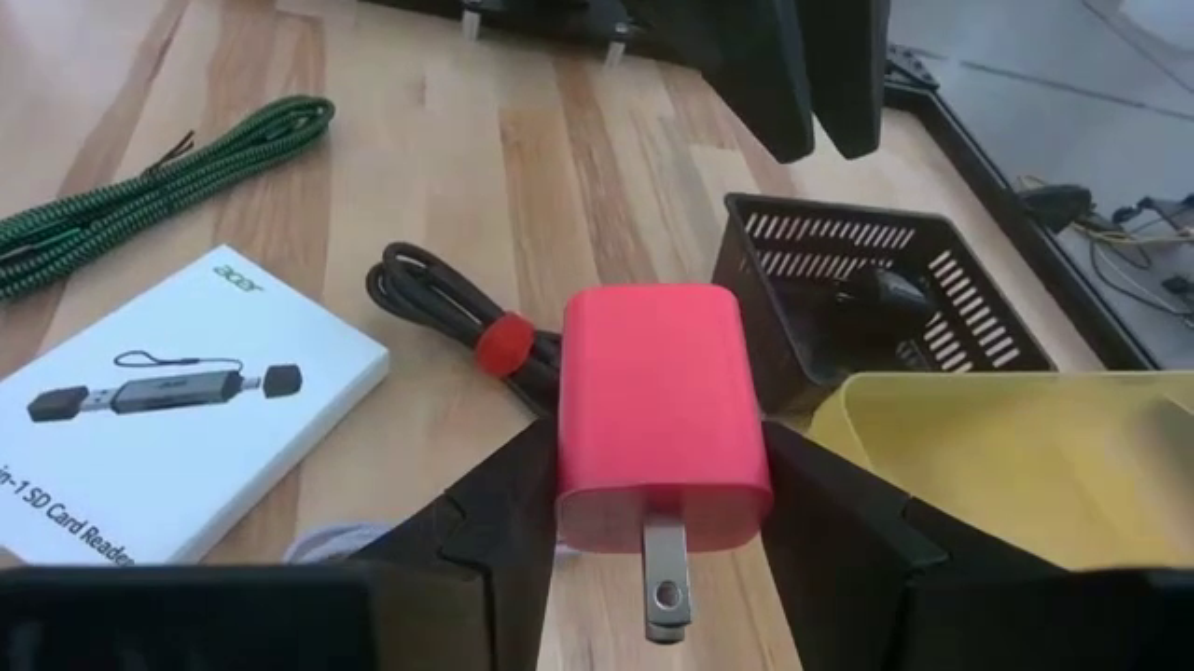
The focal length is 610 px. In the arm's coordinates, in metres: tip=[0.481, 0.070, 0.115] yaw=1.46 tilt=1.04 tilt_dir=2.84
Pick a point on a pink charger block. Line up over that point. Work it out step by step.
Pink charger block: at (665, 420)
Where the gripper would land: (657, 441)
Error right in the picture ≈ -0.005 m
Error up in the picture ≈ -0.006 m (as if seen from straight overhead; perspective puts the point's pixel above the landing spot)
Picture right, in the arm's axes = (cos(yaw), sin(yaw)) = (cos(1.46), sin(1.46)) = (0.111, 0.994)
Picture up, in the arm's axes = (-sin(yaw), cos(yaw)) = (-0.994, 0.111)
Move = error right * picture right + error up * picture up = -0.005 * (0.111, 0.994) + (-0.006) * (-0.994, 0.111) = (0.005, -0.006) m
Target = tip + move = (0.481, 0.070) + (0.005, -0.006) = (0.486, 0.064) m
Distance to move = sqrt(0.005^2 + (-0.006)^2) = 0.008 m
Lined up already (within 0.02 m)? 0.008 < 0.02, so yes
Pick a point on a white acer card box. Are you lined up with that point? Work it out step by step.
White acer card box: at (168, 403)
Where the gripper would land: (657, 441)
Error right in the picture ≈ -0.125 m
Error up in the picture ≈ 0.053 m
Picture right, in the arm's axes = (cos(yaw), sin(yaw)) = (cos(1.46), sin(1.46)) = (0.111, 0.994)
Picture up, in the arm's axes = (-sin(yaw), cos(yaw)) = (-0.994, 0.111)
Move = error right * picture right + error up * picture up = -0.125 * (0.111, 0.994) + 0.053 * (-0.994, 0.111) = (-0.067, -0.118) m
Target = tip + move = (0.481, 0.070) + (-0.067, -0.118) = (0.414, -0.048) m
Distance to move = sqrt((-0.067)^2 + (-0.118)^2) = 0.136 m
Lined up (within 0.02 m)? 0.136 >= 0.02, so no
